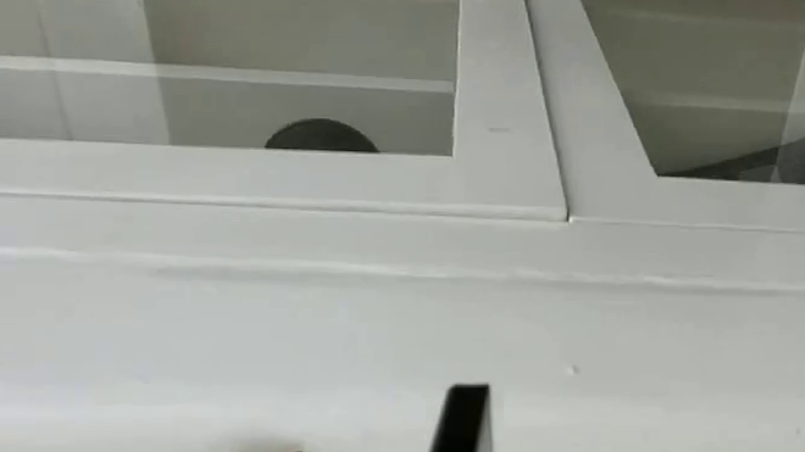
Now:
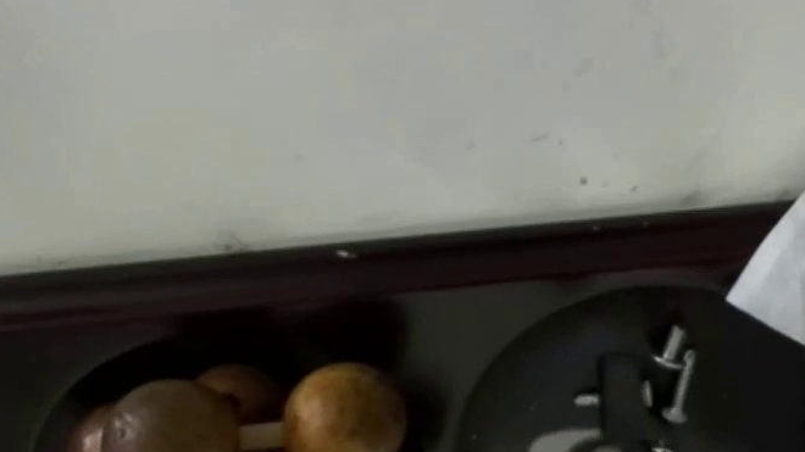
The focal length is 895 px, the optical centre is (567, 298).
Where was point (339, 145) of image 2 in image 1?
out of view
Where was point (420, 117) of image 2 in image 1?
out of view
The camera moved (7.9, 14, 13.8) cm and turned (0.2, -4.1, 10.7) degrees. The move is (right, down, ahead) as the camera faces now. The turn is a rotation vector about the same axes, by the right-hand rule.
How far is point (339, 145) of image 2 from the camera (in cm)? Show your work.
Same point in image 1: out of view, so can't triangulate
Depth ~ 18.3 cm
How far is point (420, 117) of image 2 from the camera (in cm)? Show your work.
Same point in image 1: out of view, so can't triangulate
Depth ~ 18.2 cm
